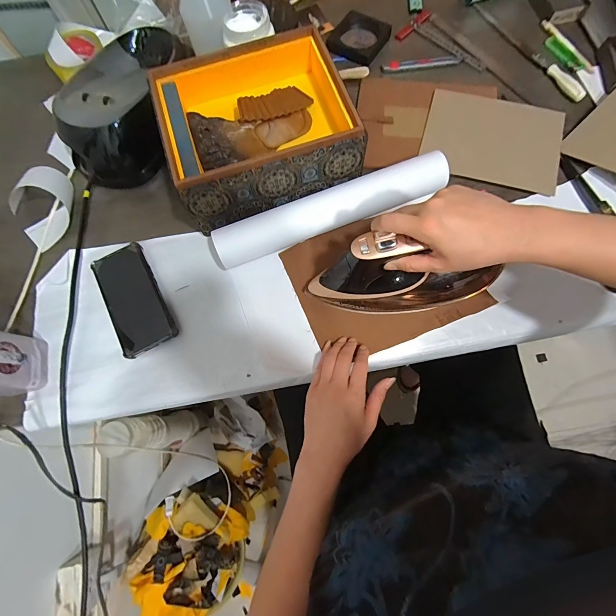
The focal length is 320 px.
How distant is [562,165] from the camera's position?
0.504 m

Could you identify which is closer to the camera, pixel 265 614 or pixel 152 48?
pixel 265 614

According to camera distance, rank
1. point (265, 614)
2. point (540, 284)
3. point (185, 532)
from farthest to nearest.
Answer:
point (185, 532) → point (540, 284) → point (265, 614)

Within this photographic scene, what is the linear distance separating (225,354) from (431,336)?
28.8 cm

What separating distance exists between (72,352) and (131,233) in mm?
201

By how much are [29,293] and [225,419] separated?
673mm

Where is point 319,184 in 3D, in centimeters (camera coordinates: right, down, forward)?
(1.6, -18.1, 46.7)

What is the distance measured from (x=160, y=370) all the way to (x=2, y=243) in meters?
0.342

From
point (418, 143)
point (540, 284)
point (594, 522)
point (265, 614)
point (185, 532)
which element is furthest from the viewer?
point (185, 532)

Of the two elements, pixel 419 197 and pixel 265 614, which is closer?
pixel 265 614

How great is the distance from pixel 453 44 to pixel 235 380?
0.707 meters

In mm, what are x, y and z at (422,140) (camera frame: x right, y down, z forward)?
(190, -278, 530)

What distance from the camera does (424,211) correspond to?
0.314m

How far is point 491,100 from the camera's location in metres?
0.537

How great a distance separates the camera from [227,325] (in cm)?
45.8

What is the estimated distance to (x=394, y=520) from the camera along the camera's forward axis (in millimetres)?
284

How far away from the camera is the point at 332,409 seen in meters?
0.369

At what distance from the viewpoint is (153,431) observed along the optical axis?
30.51 inches

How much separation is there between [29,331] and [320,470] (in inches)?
18.18

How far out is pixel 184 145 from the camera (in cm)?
42.6

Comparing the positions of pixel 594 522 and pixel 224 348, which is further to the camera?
pixel 224 348

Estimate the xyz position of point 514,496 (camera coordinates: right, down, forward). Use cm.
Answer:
(16.4, 14.9, 25.3)

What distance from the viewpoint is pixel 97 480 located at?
0.693m
